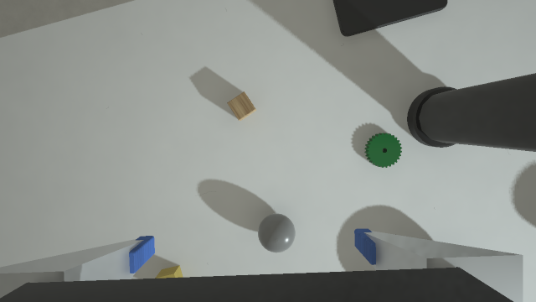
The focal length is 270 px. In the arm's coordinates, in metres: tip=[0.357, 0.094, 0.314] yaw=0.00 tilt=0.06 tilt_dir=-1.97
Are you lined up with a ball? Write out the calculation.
Ball: at (276, 232)
Spot straight below the gripper: (265, 162)
Error right in the picture ≈ 0.014 m
Error up in the picture ≈ -0.093 m
Picture right, in the arm's axes = (cos(yaw), sin(yaw)) = (cos(0.00), sin(0.00)) = (1.000, 0.000)
Picture up, in the arm's axes = (-sin(yaw), cos(yaw)) = (0.000, 1.000)
Move = error right × picture right + error up × picture up = 0.014 × (1.000, 0.000) + (-0.093) × (0.000, 1.000) = (0.014, -0.093) m
New position = tip + move = (0.357, 0.094) + (0.014, -0.093) = (0.371, 0.001) m
Distance to move = √(0.014² + (-0.093)²) = 0.094 m
Lined up (within 0.02 m)? 0.094 ≥ 0.02, so no
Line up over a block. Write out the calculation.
Block: at (241, 106)
Spot straight below the gripper: (265, 162)
Error right in the picture ≈ -0.031 m
Error up in the picture ≈ 0.087 m
Picture right, in the arm's axes = (cos(yaw), sin(yaw)) = (cos(0.00), sin(0.00)) = (1.000, 0.000)
Picture up, in the arm's axes = (-sin(yaw), cos(yaw)) = (0.000, 1.000)
Move = error right × picture right + error up × picture up = -0.031 × (1.000, 0.000) + 0.087 × (0.000, 1.000) = (-0.031, 0.087) m
New position = tip + move = (0.357, 0.094) + (-0.031, 0.087) = (0.326, 0.181) m
Distance to move = √((-0.031)² + 0.087²) = 0.092 m
Already lined up (within 0.02 m)? 0.092 ≥ 0.02, so no
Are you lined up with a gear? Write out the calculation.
Gear: at (388, 152)
Spot straight below the gripper: (265, 162)
Error right in the picture ≈ 0.188 m
Error up in the picture ≈ 0.011 m
Picture right, in the arm's axes = (cos(yaw), sin(yaw)) = (cos(0.00), sin(0.00)) = (1.000, 0.000)
Picture up, in the arm's axes = (-sin(yaw), cos(yaw)) = (0.000, 1.000)
Move = error right × picture right + error up × picture up = 0.188 × (1.000, 0.000) + 0.011 × (0.000, 1.000) = (0.188, 0.011) m
New position = tip + move = (0.357, 0.094) + (0.188, 0.011) = (0.545, 0.105) m
Distance to move = √(0.188² + 0.011²) = 0.188 m
Lined up (within 0.02 m)? 0.188 ≥ 0.02, so no
